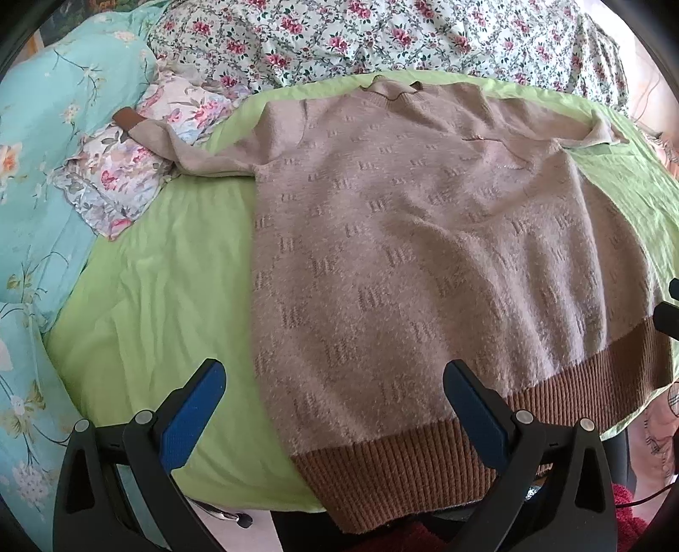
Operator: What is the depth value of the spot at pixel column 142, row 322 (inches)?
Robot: 9.4
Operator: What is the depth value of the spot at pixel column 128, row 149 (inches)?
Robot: 13.0
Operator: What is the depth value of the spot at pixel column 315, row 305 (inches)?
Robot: 8.4
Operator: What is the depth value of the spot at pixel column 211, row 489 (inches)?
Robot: 6.3
